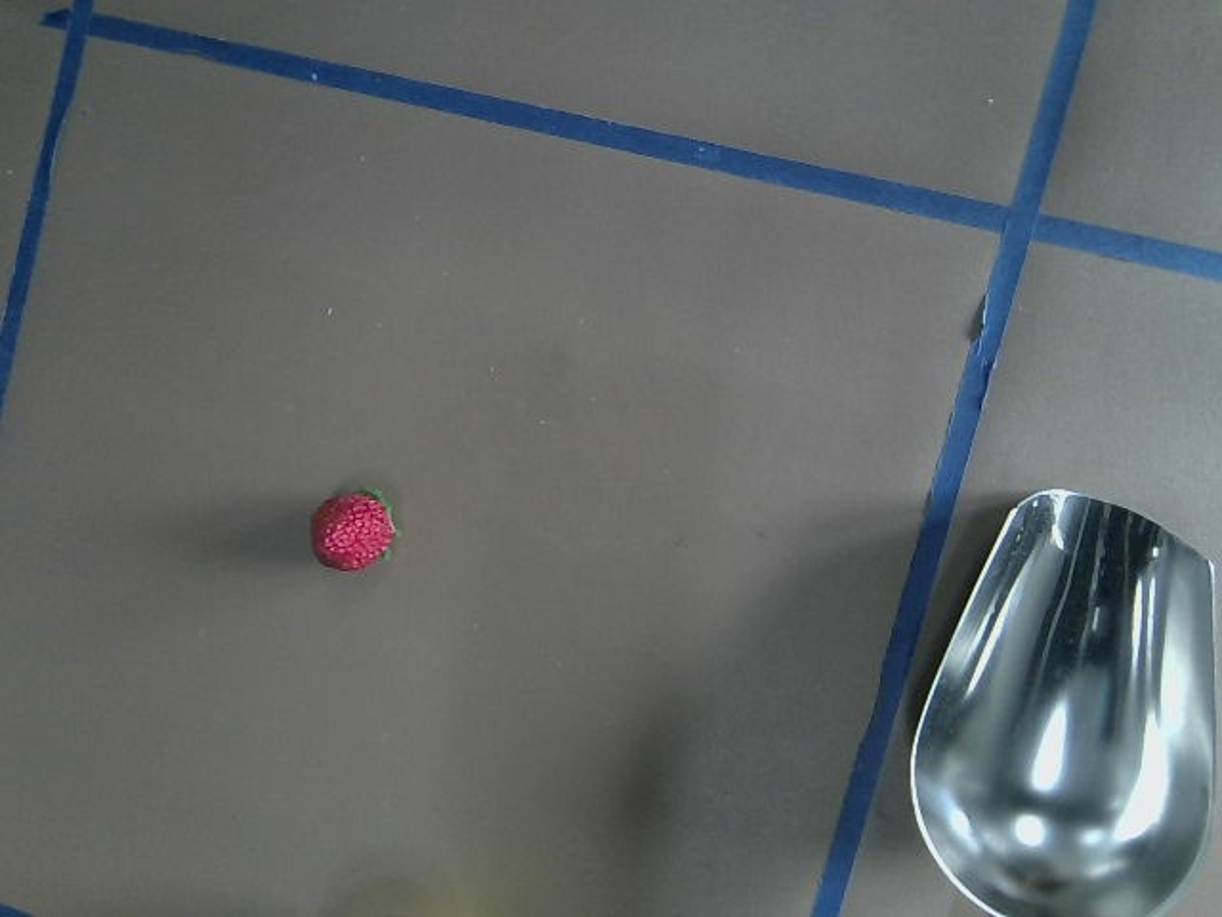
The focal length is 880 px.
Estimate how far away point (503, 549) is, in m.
0.366
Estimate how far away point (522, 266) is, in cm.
36.1
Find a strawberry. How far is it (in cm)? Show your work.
Position in the image: (354, 533)
Opposite edges: (311, 542), (392, 520)
Apparent span = √((392 − 311)² + (542 − 520)²) = 84 px
Physical span ≈ 3.2 cm
Depth = focal length × physical span / apparent span = 880 × 3.2 / 84 = 33.5 cm
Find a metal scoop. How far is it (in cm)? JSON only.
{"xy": [1062, 755], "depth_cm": 31.4}
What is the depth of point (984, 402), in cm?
33.8
